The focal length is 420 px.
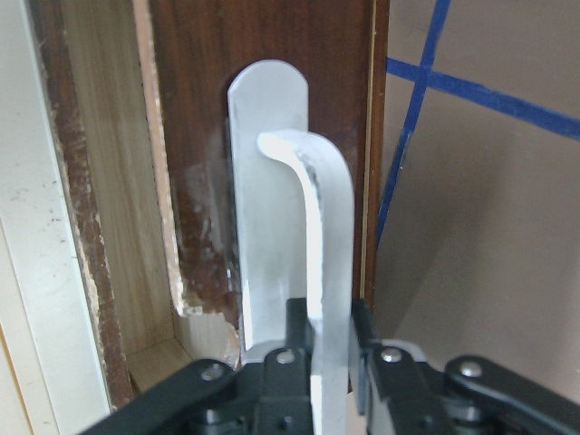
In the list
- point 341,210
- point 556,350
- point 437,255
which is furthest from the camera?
point 437,255

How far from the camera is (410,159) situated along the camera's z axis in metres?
0.287

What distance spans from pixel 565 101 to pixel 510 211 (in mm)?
64

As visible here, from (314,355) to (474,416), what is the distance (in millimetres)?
50

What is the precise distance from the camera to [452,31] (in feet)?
0.795

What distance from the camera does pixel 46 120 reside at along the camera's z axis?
0.186 metres

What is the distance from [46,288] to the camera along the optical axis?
0.206 meters

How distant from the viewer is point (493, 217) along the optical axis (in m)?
0.248

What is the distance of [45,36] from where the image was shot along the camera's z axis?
0.173 meters

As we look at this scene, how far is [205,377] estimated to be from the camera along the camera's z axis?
0.101 m

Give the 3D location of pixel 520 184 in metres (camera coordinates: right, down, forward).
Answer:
(0.122, -0.017, 0.230)

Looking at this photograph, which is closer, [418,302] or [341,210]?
[341,210]

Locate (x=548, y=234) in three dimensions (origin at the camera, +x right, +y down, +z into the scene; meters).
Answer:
(0.133, 0.010, 0.224)

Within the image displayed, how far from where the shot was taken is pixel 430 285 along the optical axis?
0.975ft

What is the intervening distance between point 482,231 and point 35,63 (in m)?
0.246

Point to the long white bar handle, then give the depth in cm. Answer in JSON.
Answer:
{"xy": [322, 226], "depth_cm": 12.1}

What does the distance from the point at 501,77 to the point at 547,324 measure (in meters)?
0.138

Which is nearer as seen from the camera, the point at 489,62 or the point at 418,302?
the point at 489,62
